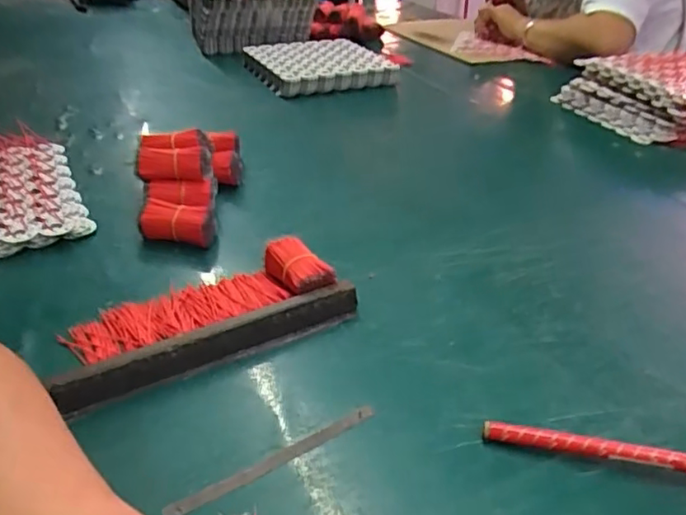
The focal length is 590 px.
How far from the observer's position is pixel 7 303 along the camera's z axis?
1.651ft

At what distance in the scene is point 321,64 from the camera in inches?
41.29

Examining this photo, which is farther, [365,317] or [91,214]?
[91,214]

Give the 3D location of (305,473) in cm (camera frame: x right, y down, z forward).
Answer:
(-2.2, 12.7, 35.1)

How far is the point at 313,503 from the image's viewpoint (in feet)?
1.094

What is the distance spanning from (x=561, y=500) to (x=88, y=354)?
33.3cm

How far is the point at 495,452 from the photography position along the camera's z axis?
0.371m

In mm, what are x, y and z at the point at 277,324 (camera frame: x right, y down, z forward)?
(-50, 51, 456)

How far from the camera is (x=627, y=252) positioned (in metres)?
0.584

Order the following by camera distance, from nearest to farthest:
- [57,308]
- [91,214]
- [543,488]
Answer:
1. [543,488]
2. [57,308]
3. [91,214]

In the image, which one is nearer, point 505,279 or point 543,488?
point 543,488

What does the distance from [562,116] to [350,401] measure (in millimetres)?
743

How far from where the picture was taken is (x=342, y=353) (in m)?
0.445

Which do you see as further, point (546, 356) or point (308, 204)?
point (308, 204)

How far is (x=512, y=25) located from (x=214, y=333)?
116.0 centimetres

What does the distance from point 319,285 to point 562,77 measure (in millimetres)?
762

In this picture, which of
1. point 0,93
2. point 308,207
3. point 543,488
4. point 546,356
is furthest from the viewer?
point 0,93

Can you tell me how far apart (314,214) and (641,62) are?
610mm

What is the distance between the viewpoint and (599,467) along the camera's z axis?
35.9 centimetres

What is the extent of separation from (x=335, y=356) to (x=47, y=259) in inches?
11.79

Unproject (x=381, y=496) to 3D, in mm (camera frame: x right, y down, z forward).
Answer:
(22, 136, 338)

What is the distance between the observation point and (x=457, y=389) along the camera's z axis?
0.413m

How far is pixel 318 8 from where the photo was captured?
1329mm
